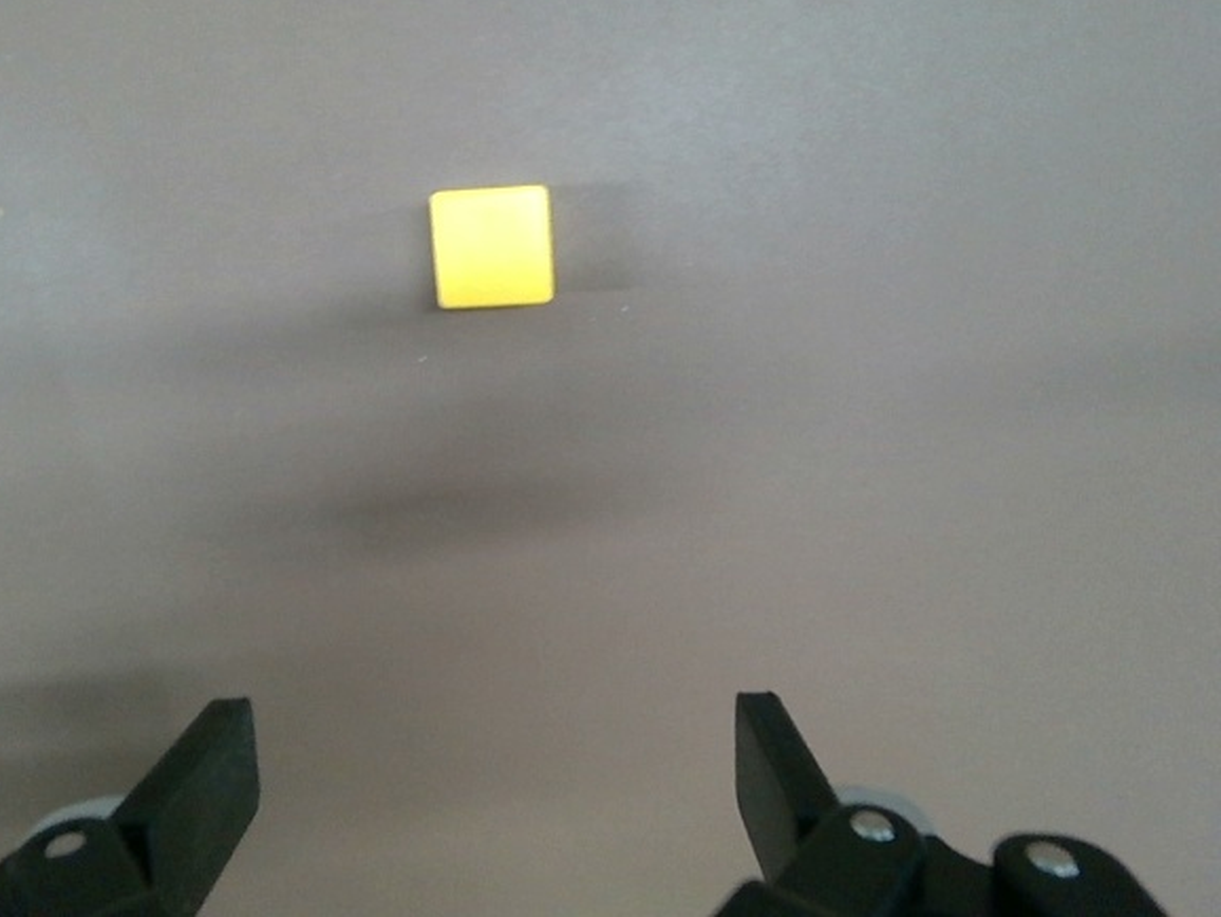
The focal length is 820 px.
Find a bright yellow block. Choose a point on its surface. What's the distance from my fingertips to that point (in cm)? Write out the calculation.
Where the fingertips would meet: pixel (496, 710), depth ≈ 16.4 cm
Bright yellow block: pixel (491, 231), depth ≈ 35.6 cm
Ahead = object depth - fingertip depth = 35.6 - 16.4 = 19.2 cm
Right of the fingertips ≈ -1.5 cm
Down from the fingertips ≈ -13.9 cm
Straight-line distance = sqrt(ahead^2 + right^2 + down^2) = sqrt(19.2^2 + (-1.5)^2 + (-13.9)^2) = 23.8 cm
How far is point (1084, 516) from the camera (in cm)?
42.6
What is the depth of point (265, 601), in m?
0.446
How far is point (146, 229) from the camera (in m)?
0.399
